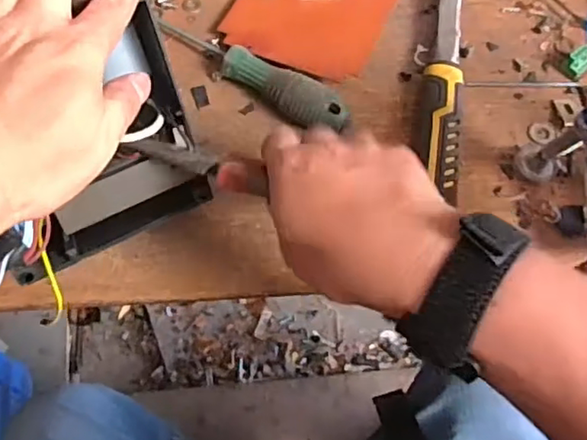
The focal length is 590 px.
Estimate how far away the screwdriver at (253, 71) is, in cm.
46.6
